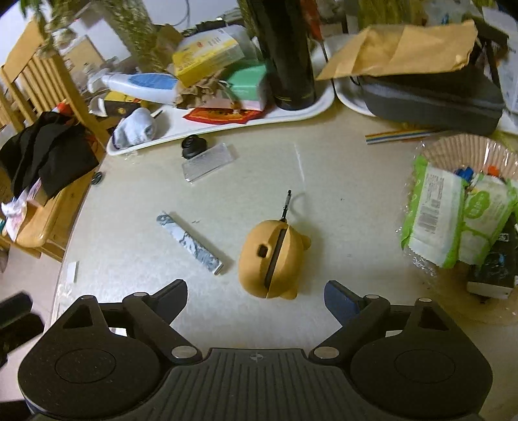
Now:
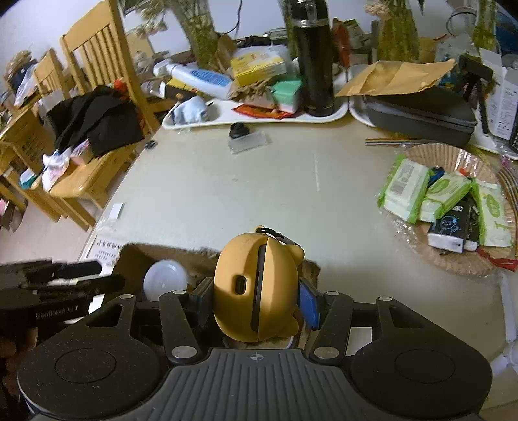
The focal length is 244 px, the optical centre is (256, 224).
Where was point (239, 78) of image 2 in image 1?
[183, 76]
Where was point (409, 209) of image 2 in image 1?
[445, 251]
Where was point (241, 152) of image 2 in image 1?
[199, 177]
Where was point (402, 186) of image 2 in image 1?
[434, 215]
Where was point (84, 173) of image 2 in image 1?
[43, 217]
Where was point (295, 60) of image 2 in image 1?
[254, 40]
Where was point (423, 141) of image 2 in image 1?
[443, 133]
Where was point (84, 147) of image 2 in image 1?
[38, 187]
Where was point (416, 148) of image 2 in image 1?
[437, 144]
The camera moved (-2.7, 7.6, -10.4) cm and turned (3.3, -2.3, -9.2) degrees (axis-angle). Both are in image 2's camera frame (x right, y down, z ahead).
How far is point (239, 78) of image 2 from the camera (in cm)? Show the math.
Same point in image 1: (183, 76)
Lens distortion: too large to triangulate
Depth ≈ 40.2 cm
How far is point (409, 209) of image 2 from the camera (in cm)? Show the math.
Same point in image 1: (445, 251)
Lens distortion: too large to triangulate
Depth ≈ 25.5 cm
